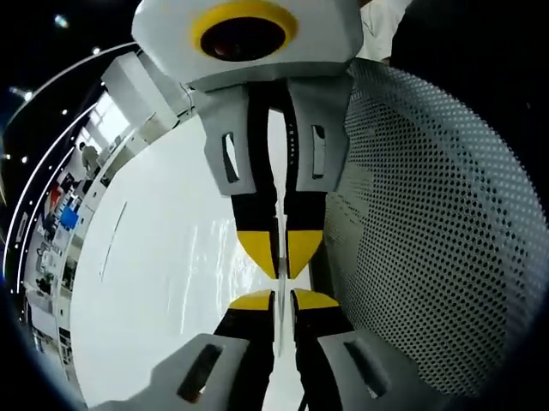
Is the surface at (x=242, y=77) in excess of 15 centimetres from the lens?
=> nope
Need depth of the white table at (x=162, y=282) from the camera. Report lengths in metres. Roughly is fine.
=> 0.23
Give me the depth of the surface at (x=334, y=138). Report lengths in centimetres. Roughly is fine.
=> 9
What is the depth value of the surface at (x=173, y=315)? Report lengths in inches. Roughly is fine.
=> 8
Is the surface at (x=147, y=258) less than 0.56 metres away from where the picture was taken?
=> yep
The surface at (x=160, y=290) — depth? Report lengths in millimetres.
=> 226
